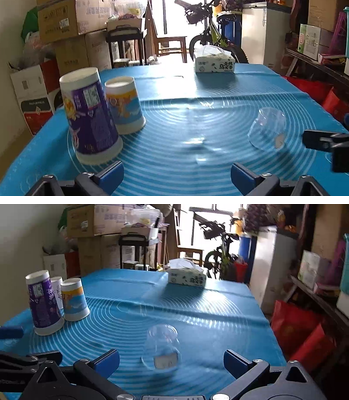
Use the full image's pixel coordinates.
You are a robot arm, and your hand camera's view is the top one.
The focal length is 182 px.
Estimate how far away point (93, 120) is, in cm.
21.1
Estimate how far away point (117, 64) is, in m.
0.94
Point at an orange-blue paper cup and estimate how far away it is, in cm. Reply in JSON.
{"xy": [125, 105], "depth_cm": 27.8}
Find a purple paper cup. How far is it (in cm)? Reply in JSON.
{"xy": [91, 117], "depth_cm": 20.8}
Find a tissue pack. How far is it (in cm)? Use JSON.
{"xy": [214, 62], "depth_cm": 55.0}
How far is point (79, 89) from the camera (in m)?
0.19
